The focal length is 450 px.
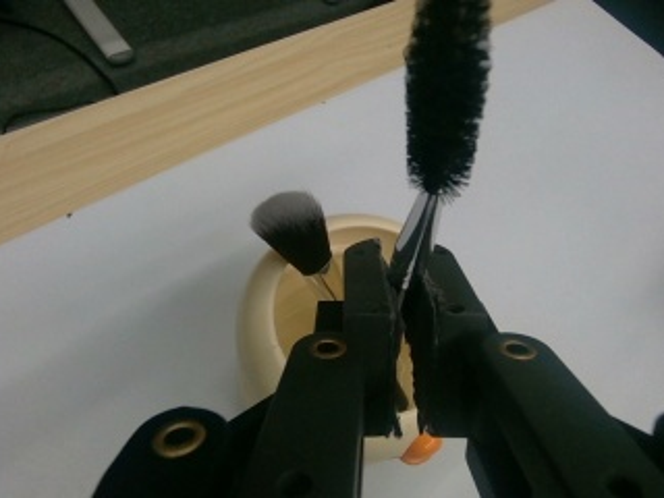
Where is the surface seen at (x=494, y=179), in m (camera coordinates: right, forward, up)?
(0.130, 0.353, 0.056)

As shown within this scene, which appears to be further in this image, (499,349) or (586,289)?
(586,289)

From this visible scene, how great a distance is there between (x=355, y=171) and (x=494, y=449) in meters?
0.283

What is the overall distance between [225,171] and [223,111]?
0.263ft

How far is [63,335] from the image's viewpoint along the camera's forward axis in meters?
0.248

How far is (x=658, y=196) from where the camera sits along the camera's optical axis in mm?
376

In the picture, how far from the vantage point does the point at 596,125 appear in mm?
406

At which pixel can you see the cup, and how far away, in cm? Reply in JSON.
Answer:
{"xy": [272, 312], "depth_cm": 17.0}

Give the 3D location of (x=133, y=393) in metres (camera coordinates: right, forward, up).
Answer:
(-0.103, 0.239, -0.075)

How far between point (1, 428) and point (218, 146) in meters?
0.221

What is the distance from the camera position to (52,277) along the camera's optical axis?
261 mm

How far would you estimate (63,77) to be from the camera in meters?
1.159

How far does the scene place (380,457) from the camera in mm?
162

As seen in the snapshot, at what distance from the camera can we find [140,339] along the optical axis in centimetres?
25.2

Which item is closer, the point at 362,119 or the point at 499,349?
the point at 499,349

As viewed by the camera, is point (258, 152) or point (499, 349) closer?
point (499, 349)

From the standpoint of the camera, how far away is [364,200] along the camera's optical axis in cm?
32.2

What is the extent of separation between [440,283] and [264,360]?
0.296 feet

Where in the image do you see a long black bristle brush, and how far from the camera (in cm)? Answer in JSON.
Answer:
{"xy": [447, 94], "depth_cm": 6.9}
